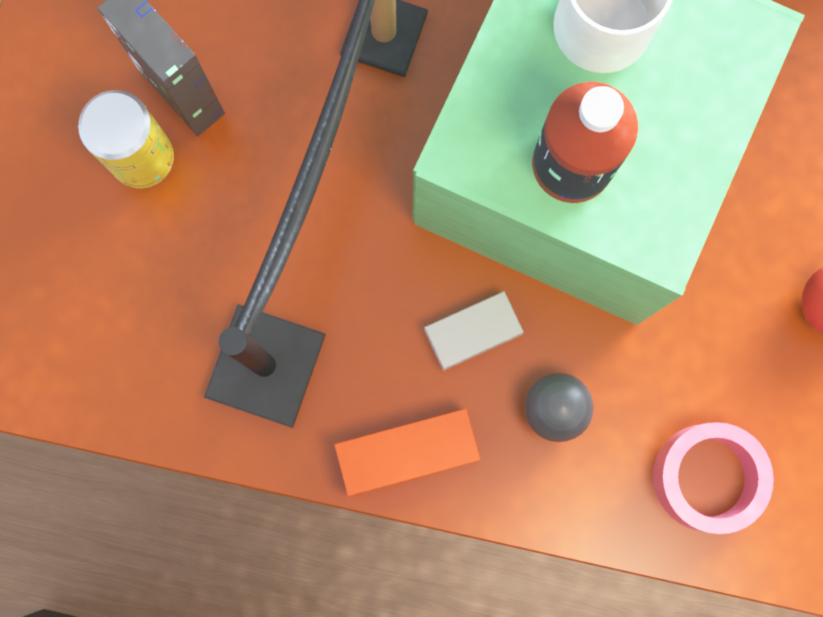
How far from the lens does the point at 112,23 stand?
3.532 feet

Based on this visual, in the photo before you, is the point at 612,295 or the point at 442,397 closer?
the point at 612,295

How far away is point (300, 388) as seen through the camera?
1.196 m

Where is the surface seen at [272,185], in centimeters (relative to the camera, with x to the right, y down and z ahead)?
(-14.1, -12.5, 123.9)

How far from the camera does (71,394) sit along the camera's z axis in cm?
121.0

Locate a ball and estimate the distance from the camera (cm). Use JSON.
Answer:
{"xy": [558, 407], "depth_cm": 114.3}

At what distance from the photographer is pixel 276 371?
1.198 meters

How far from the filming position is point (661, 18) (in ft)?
3.142

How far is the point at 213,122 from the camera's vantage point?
1244mm

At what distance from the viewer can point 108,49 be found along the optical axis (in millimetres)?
1258

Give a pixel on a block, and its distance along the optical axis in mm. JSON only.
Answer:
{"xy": [407, 452], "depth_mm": 1157}

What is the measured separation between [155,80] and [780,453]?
0.703m

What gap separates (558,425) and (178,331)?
0.388 metres

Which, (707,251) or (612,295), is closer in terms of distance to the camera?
(612,295)

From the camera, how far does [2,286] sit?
1225 millimetres

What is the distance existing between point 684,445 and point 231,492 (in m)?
1.018

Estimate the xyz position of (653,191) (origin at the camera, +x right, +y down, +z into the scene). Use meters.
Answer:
(0.204, -0.099, 1.031)

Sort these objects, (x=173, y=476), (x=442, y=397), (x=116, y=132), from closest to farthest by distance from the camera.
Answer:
1. (x=116, y=132)
2. (x=442, y=397)
3. (x=173, y=476)

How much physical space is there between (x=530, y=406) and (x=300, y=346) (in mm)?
233
